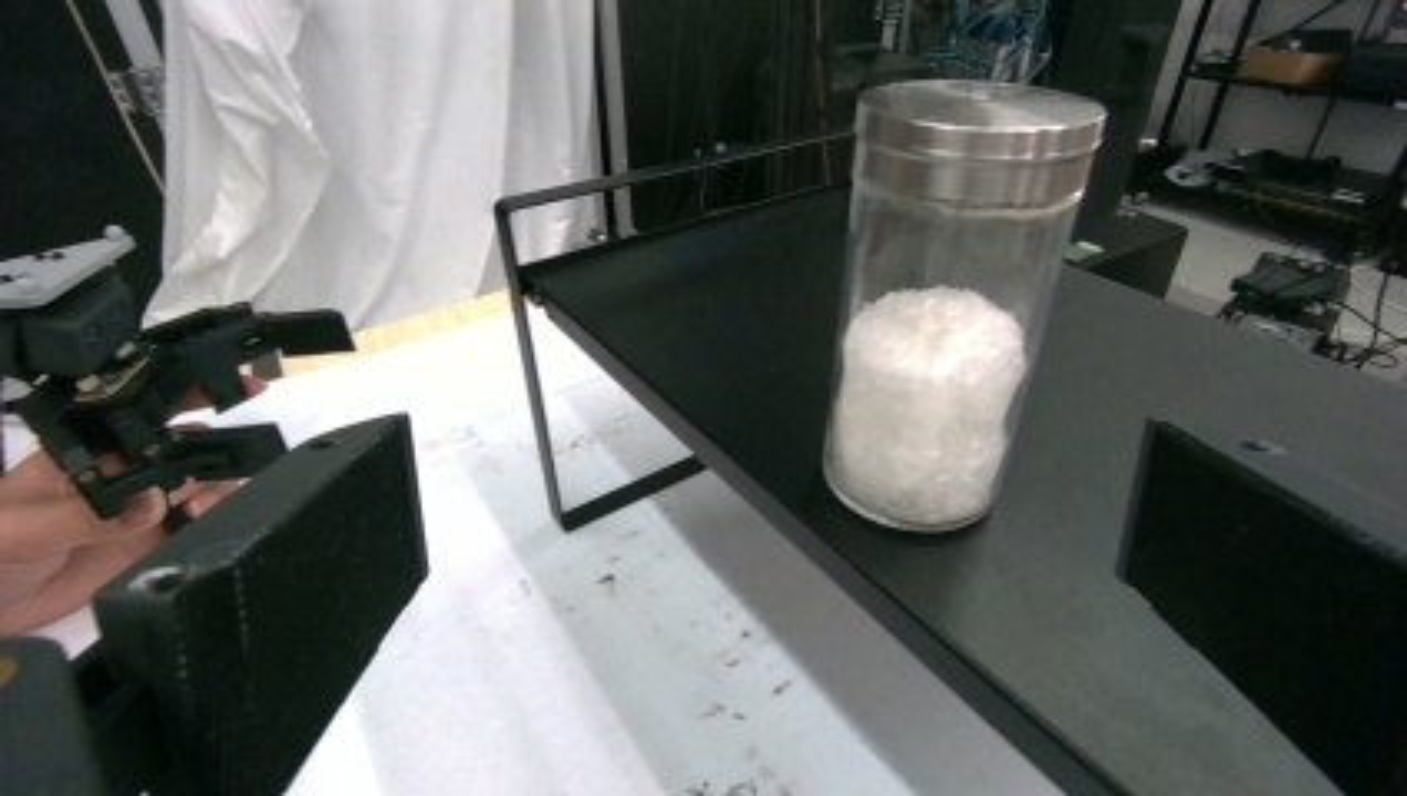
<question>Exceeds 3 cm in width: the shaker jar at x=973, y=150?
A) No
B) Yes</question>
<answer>B</answer>
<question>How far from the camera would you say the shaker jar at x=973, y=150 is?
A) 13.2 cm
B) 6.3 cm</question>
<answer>A</answer>
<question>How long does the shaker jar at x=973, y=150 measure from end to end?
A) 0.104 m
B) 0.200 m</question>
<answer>A</answer>
